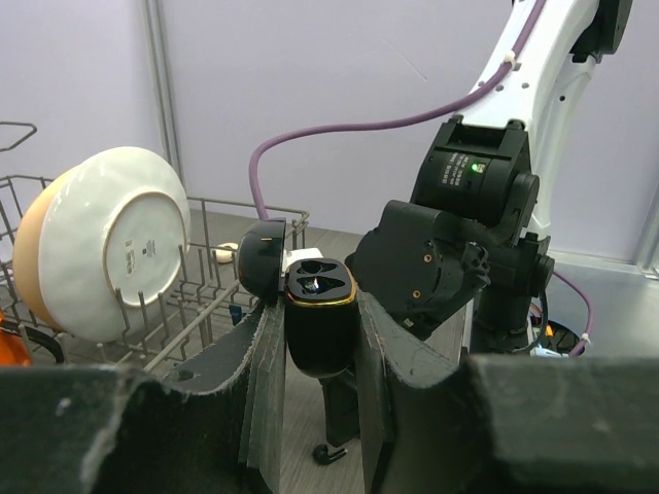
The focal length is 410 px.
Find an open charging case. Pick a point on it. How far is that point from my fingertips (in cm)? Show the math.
Where the fingertips would meet: pixel (321, 298), depth ≈ 14.9 cm
Open charging case: pixel (320, 309), depth ≈ 12.3 cm
Ahead = object depth − fingertip depth = 12.3 − 14.9 = -2.6 cm
Right of the fingertips ≈ 0.0 cm
Down from the fingertips ≈ 0.0 cm
Distance = √(ahead² + right² + down²) = √((-2.6)² + 0.0² + 0.0²) = 2.6 cm
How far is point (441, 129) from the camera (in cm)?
31.5
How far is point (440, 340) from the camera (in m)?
0.53
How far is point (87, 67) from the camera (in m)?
0.75
